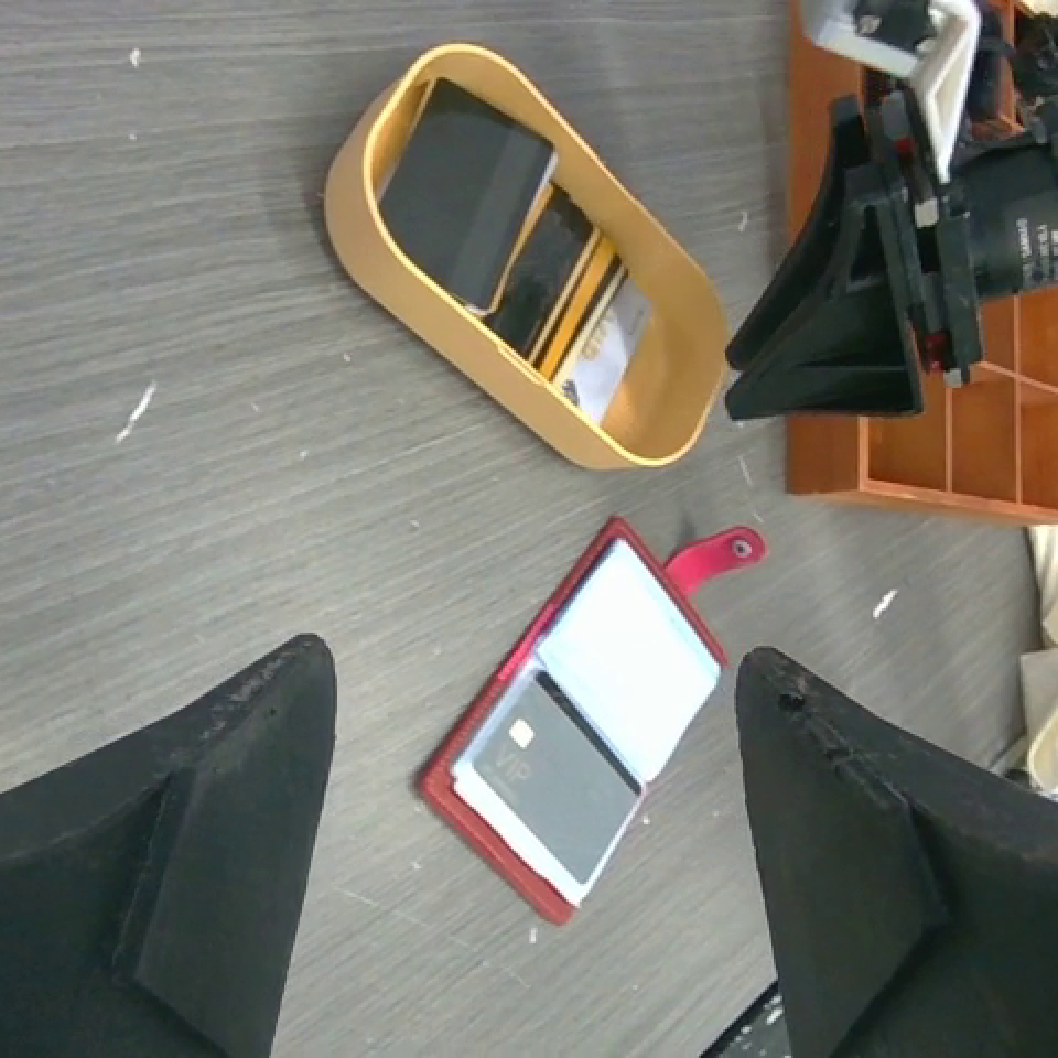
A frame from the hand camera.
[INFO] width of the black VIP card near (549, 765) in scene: 2.0 inches.
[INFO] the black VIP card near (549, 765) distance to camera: 16.2 inches.
